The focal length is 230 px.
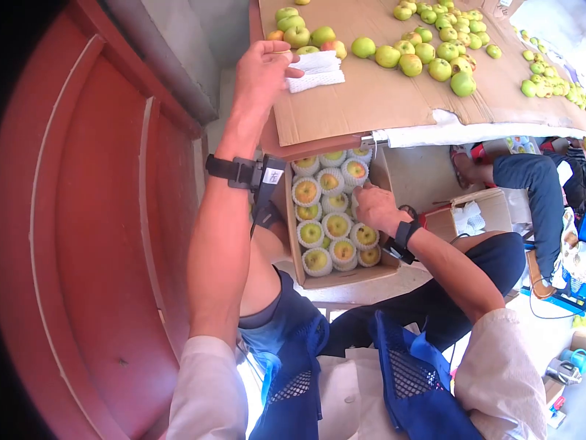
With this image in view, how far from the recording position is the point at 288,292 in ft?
1.370

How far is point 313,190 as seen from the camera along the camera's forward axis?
0.617 metres

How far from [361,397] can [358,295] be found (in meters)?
0.570

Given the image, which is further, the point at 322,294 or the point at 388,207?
the point at 322,294

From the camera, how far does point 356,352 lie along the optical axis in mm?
356

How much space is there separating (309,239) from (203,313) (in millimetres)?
423

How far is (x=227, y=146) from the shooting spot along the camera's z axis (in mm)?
234

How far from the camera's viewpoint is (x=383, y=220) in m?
0.394

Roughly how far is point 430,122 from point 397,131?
10.9 cm

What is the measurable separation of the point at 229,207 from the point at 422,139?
0.395 meters

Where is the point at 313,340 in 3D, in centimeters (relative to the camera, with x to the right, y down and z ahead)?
(3.4, 23.1, 38.7)

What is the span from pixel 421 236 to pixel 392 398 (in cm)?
27.2

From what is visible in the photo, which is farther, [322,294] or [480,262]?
[322,294]

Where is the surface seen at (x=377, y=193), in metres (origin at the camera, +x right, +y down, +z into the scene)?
(0.180, -0.057, 0.453)

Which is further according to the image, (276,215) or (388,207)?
(276,215)

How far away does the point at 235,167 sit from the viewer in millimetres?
247

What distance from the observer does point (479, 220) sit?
647 mm

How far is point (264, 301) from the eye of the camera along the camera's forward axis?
35.8cm

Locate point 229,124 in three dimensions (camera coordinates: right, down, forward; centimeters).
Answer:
(-7.5, -10.6, 23.2)

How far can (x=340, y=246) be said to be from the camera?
25.26 inches

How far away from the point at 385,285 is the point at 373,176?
404 mm
